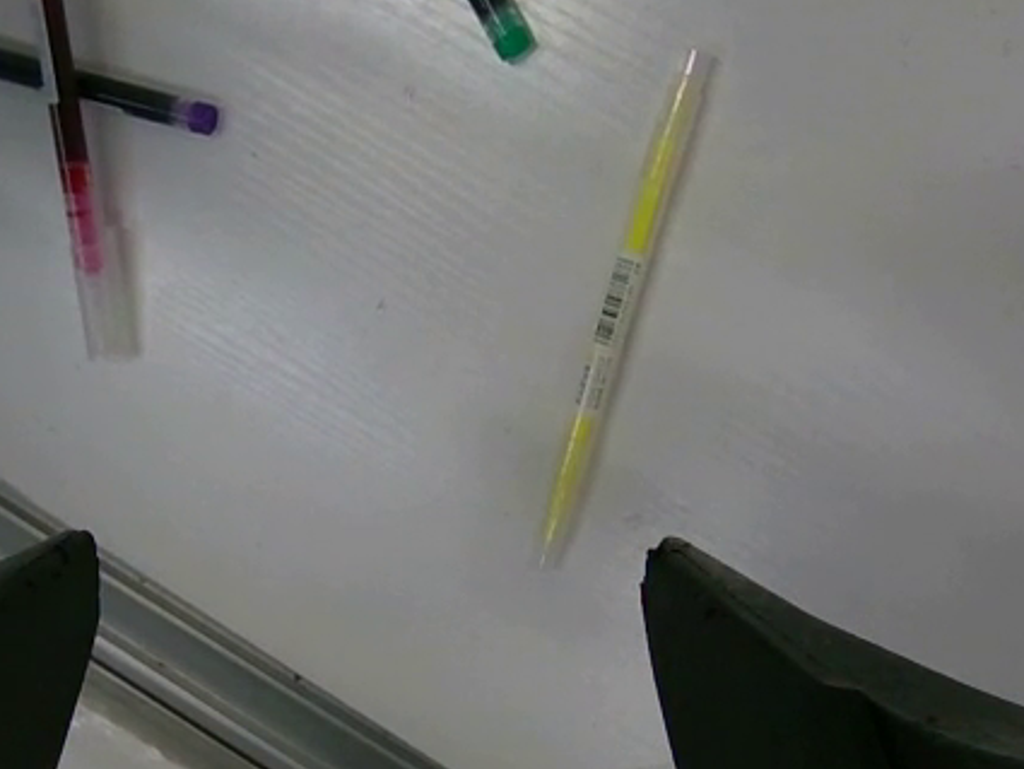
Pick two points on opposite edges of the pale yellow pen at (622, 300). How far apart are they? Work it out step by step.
Real size ~ 15.3 cm
Endpoints: (541, 565), (699, 51)
Size in the image = sqrt((699 - 541)**2 + (565 - 51)**2) = 538 px
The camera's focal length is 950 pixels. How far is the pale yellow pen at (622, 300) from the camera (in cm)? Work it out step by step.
Distance from the camera = focal length * real size / size in the image = 950 * 15.3 / 538 = 27.0 cm
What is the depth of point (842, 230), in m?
0.244
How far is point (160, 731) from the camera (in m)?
0.368
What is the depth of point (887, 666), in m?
0.092
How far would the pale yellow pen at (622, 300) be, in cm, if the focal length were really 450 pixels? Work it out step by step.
Distance from the camera = focal length * real size / size in the image = 450 * 15.3 / 538 = 12.8 cm
